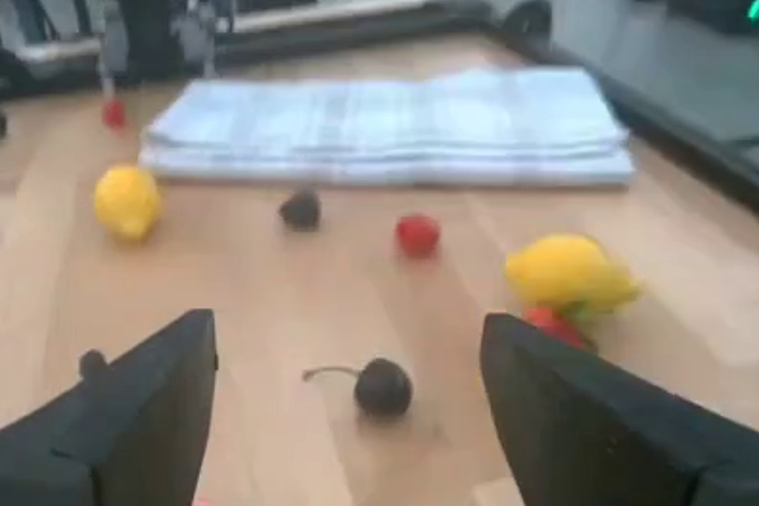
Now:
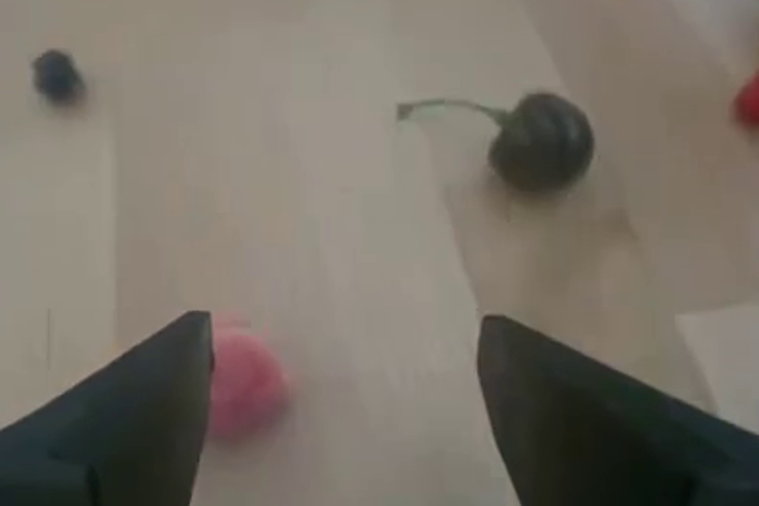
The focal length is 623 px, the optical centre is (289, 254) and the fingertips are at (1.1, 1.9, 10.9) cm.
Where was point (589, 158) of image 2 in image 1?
[410, 396]
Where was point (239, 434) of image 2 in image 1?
out of view
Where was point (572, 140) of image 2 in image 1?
[398, 386]
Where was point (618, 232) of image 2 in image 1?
[435, 440]
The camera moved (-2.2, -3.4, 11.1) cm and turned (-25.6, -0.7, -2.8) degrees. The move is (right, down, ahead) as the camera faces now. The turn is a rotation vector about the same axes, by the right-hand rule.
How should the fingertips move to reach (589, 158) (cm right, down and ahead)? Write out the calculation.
In image 1: (410, 396)
Lens distortion: small
With the camera's turn undone = (410, 396) rotated by (25.6, 0.7, 2.8) degrees = (418, 119)
Shift in x = 418 - 589 = -171 px
Pixels from centre = 418 - 289 = 129 px
Depth = (focal length * move right - pixels from centre * move ahead) / shift = (623 * (-2.2) - 129 * 11.1) / (-171) = (-1370.6 - 1431.9) / (-171) = -2802.5 / (-171) = 16.4 cm
Right of the camera = (x - centre x) * depth / focal length = (589 - 289) * 16.4 / 623 = 7.9 cm
Down from the camera = (y - centre y) * depth / focal length = (158 - 254) * 16.4 / 623 = -2.5 cm
From the fingertips = (right, down, depth) - fingertips = (7.9, -2.5, 16.4) - (1.1, 1.9, 10.9) = (6.8, -4.4, 5.5) cm
Would the fingertips close on that exact spot? no
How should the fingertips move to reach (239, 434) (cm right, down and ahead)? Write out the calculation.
In image 1: out of view, so can't triangulate
Estimated depth: about 14.6 cm
Right of the camera = (x - centre x) * depth / focal length = (239 - 289) * 14.6 / 623 = -1.2 cm
Down from the camera = (y - centre y) * depth / focal length = (434 - 254) * 14.6 / 623 = 4.2 cm
From the fingertips = (right, down, depth) - fingertips = (-1.2, 4.2, 14.6) - (1.1, 1.9, 10.9) = (-2.3, 2.3, 3.7) cm
Would the fingertips close on that exact spot? no
